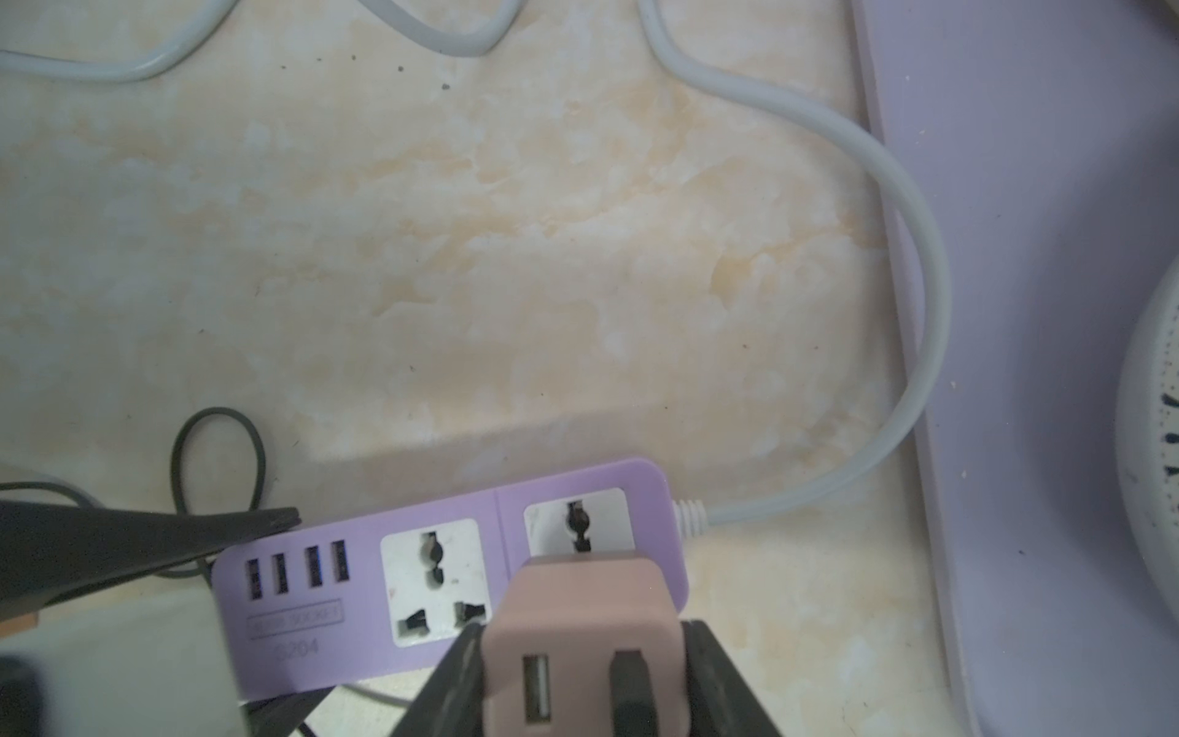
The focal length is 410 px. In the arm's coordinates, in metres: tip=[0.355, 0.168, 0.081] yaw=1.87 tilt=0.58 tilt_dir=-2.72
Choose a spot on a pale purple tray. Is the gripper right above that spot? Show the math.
Pale purple tray: at (1021, 256)
Spot straight below the gripper: (586, 615)
Error right in the image ≈ 0.159 m
Error up in the image ≈ 0.102 m
Image right, in the arm's axes = (cos(yaw), sin(yaw)) = (cos(1.87), sin(1.87)) = (-0.295, 0.956)
Image up, in the arm's axes = (-sin(yaw), cos(yaw)) = (-0.956, -0.295)
Move = error right × image right + error up × image up = 0.159 × (-0.295, 0.956) + 0.102 × (-0.956, -0.295) = (-0.144, 0.122) m
Goal = tip + move = (0.355, 0.168) + (-0.144, 0.122) = (0.211, 0.290) m
Length of the move = √((-0.144)² + 0.122²) = 0.189 m
Lined up (within 0.02 m)? 0.189 ≥ 0.02, so no
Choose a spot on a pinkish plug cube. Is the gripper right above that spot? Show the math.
Pinkish plug cube: at (585, 613)
Spot straight below the gripper: (586, 615)
Error right in the image ≈ 0.001 m
Error up in the image ≈ 0.007 m
Image right, in the arm's axes = (cos(yaw), sin(yaw)) = (cos(1.87), sin(1.87)) = (-0.295, 0.956)
Image up, in the arm's axes = (-sin(yaw), cos(yaw)) = (-0.956, -0.295)
Move = error right × image right + error up × image up = 0.001 × (-0.295, 0.956) + 0.007 × (-0.956, -0.295) = (-0.007, -0.001) m
Goal = tip + move = (0.355, 0.168) + (-0.007, -0.001) = (0.348, 0.167) m
Length of the move = √((-0.007)² + (-0.001)²) = 0.007 m
Lined up (within 0.02 m)? 0.007 < 0.02, so yes
